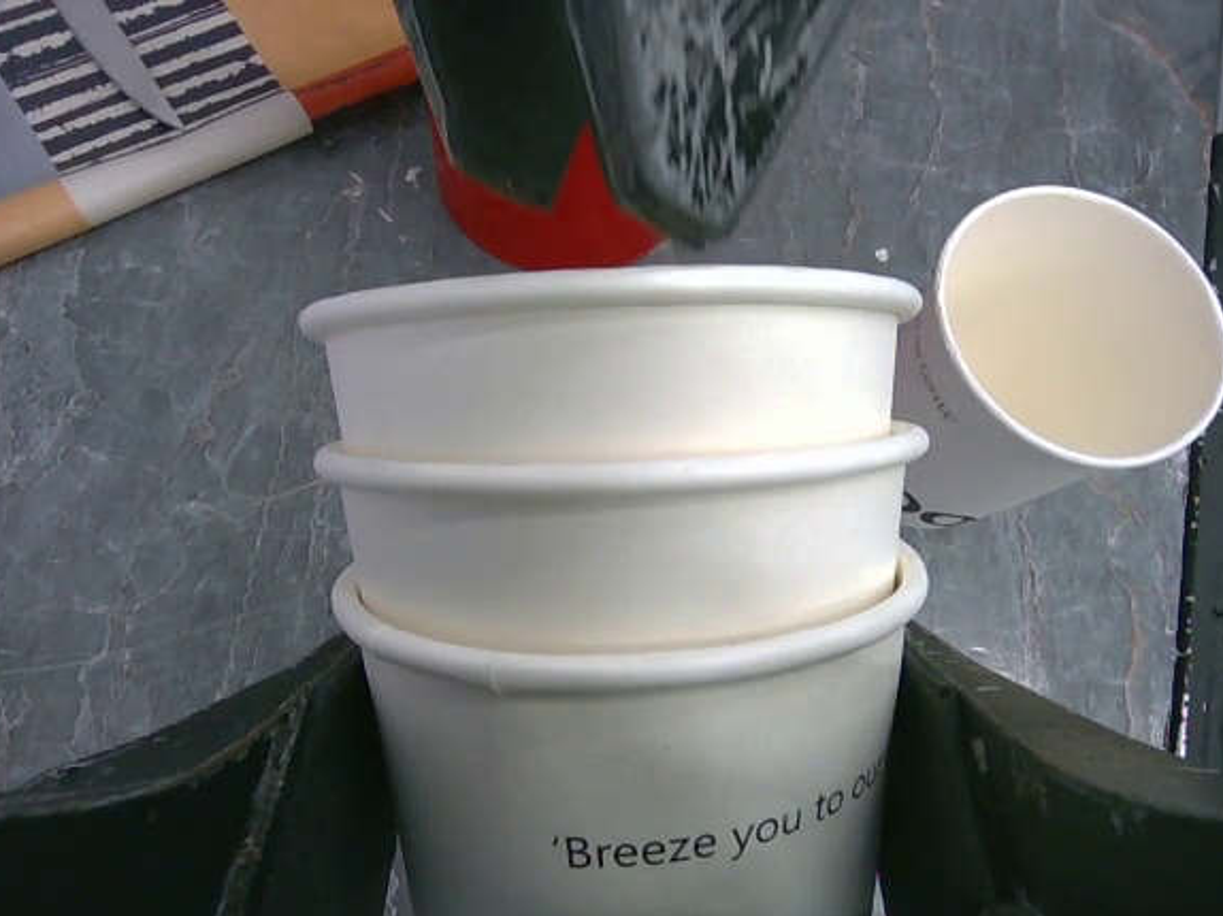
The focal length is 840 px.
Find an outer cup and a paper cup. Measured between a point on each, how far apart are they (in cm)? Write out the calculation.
Outer cup: pixel (640, 836), depth ≈ 8.6 cm
Paper cup: pixel (644, 361), depth ≈ 7.7 cm
Offset across the image ≈ 4.7 cm
Depth offset = 8.6 - 7.7 = 0.9 cm
Distance = √(offset across the image² + depth offset²) = √(4.7² + 0.9²) = 4.8 cm
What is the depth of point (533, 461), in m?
0.08
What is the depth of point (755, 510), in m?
0.08
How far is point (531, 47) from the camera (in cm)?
9.9
